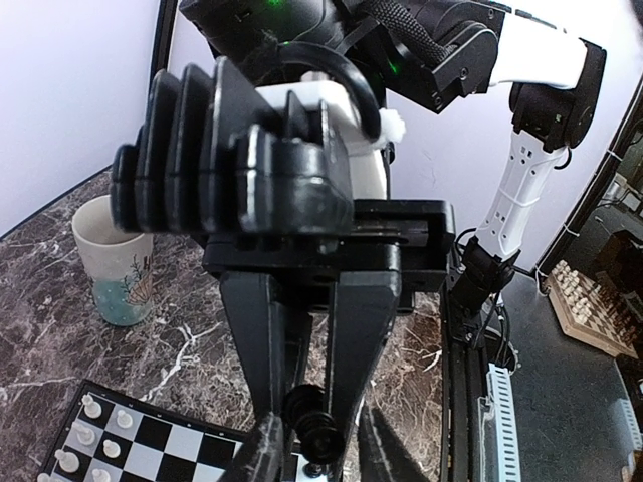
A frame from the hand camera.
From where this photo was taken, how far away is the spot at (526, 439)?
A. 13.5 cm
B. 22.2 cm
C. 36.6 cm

C.

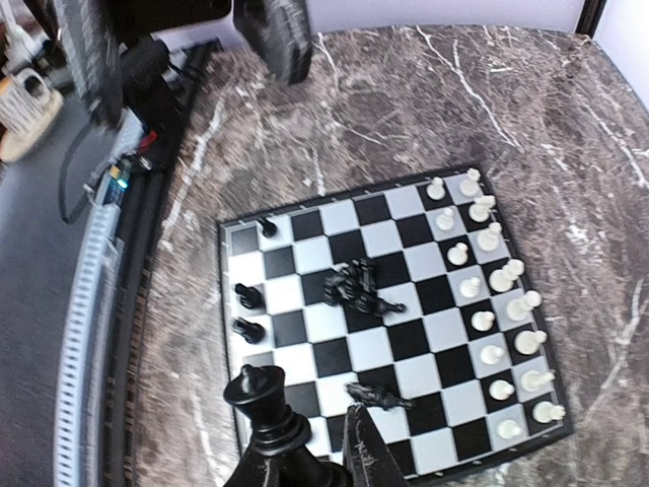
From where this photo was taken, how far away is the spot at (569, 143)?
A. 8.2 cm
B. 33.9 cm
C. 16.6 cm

B.

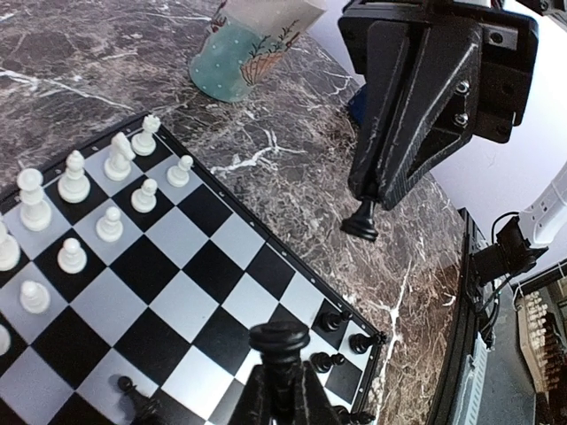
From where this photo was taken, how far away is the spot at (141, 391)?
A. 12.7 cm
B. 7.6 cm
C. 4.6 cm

A.

